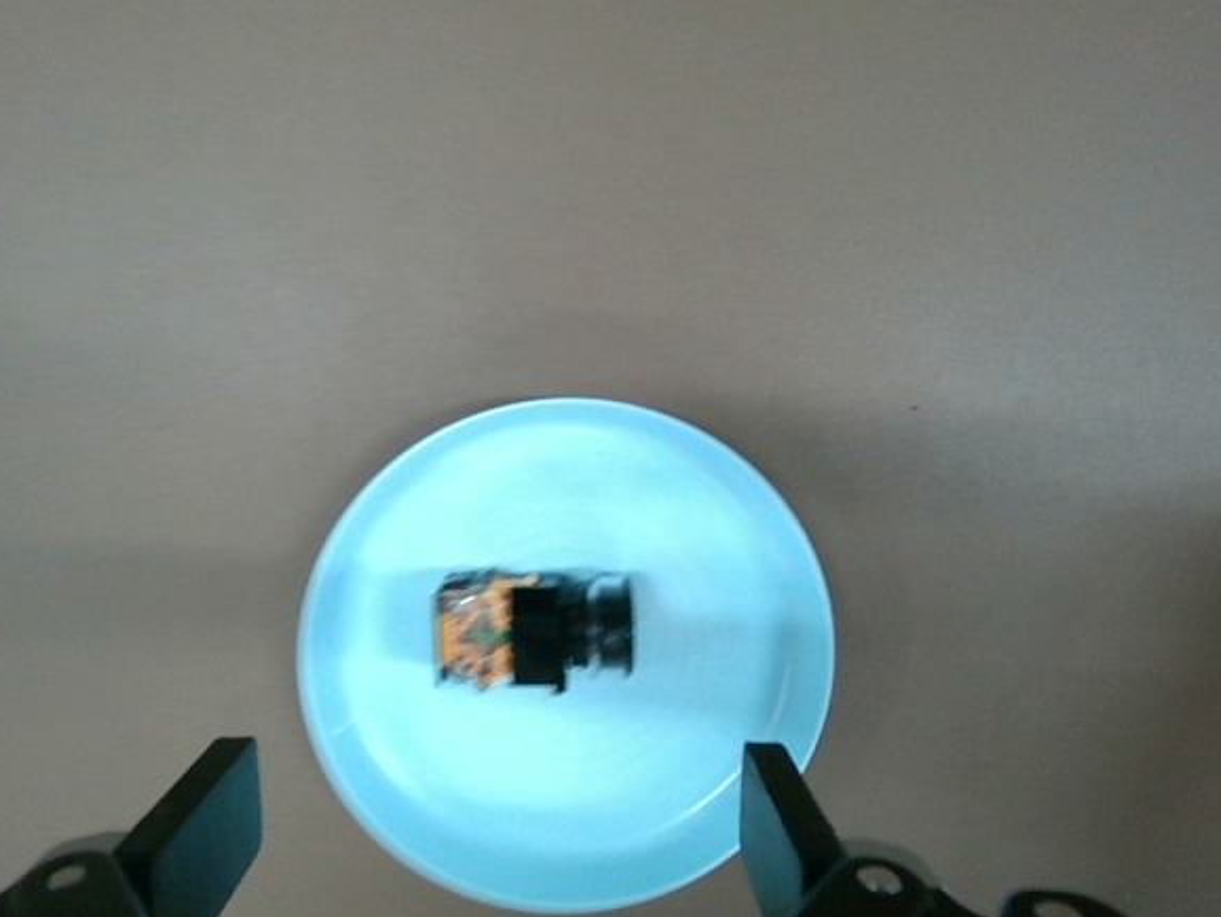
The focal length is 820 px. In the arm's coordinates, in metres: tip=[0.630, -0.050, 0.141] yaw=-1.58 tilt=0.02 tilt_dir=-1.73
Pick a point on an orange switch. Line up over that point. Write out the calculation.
Orange switch: pixel (529, 626)
Spot straight below the gripper: (514, 635)
Error right in the picture ≈ 0.006 m
Error up in the picture ≈ 0.003 m
Picture right, in the arm's axes = (cos(yaw), sin(yaw)) = (cos(-1.58), sin(-1.58)) = (-0.009, -1.000)
Picture up, in the arm's axes = (-sin(yaw), cos(yaw)) = (1.000, -0.009)
Move = error right × picture right + error up × picture up = 0.006 × (-0.009, -1.000) + 0.003 × (1.000, -0.009) = (0.003, -0.006) m
Goal = tip + move = (0.630, -0.050) + (0.003, -0.006) = (0.633, -0.056) m
Length of the move = √(0.003² + (-0.006)²) = 0.007 m
Already lined up (within 0.02 m)? 0.007 < 0.02, so yes
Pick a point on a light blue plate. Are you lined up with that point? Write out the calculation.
Light blue plate: pixel (387, 516)
Spot straight below the gripper: (514, 635)
Error right in the picture ≈ -0.043 m
Error up in the picture ≈ 0.038 m
Picture right, in the arm's axes = (cos(yaw), sin(yaw)) = (cos(-1.58), sin(-1.58)) = (-0.009, -1.000)
Picture up, in the arm's axes = (-sin(yaw), cos(yaw)) = (1.000, -0.009)
Move = error right × picture right + error up × picture up = -0.043 × (-0.009, -1.000) + 0.038 × (1.000, -0.009) = (0.038, 0.043) m
Goal = tip + move = (0.630, -0.050) + (0.038, 0.043) = (0.668, -0.007) m
Length of the move = √(0.038² + 0.043²) = 0.057 m
Lined up (within 0.02 m)? 0.057 ≥ 0.02, so no
